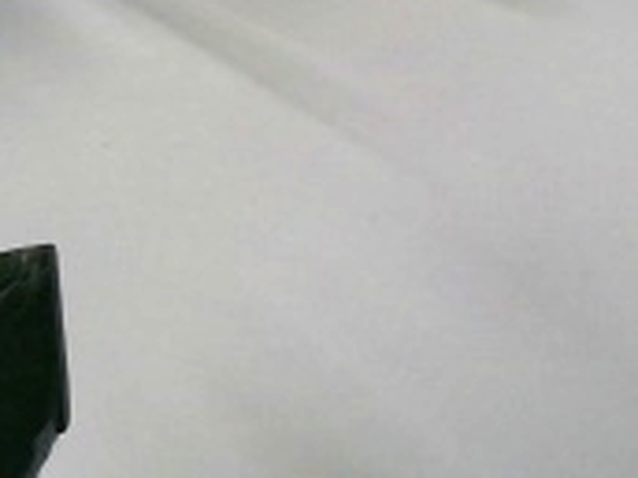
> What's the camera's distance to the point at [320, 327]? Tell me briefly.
18.6 cm, roughly.
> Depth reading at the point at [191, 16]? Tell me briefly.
28.1 cm, roughly.
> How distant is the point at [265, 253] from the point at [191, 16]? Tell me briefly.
Close to 11.6 cm.
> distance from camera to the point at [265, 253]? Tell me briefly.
I'd say 20.4 cm.
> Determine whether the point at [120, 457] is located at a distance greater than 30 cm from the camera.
no
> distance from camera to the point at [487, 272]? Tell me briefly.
18.4 cm from the camera.
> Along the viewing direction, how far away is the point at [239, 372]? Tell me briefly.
Looks like 18.4 cm.
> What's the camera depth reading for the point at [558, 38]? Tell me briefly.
Its depth is about 22.8 cm.
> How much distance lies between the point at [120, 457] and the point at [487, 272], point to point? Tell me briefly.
I'd say 9.1 cm.
